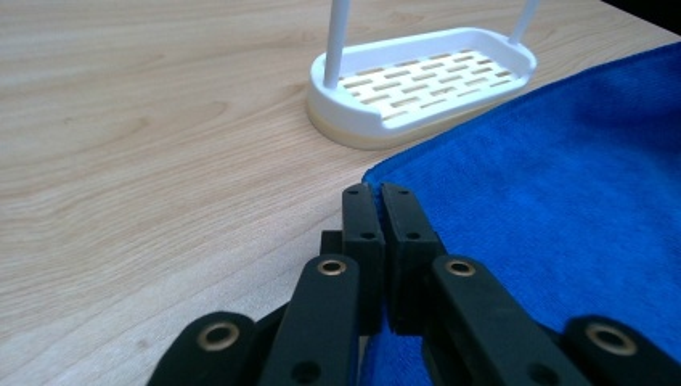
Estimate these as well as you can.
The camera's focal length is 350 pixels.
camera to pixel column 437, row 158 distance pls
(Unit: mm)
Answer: around 177 millimeters
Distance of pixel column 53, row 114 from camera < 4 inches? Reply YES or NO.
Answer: NO
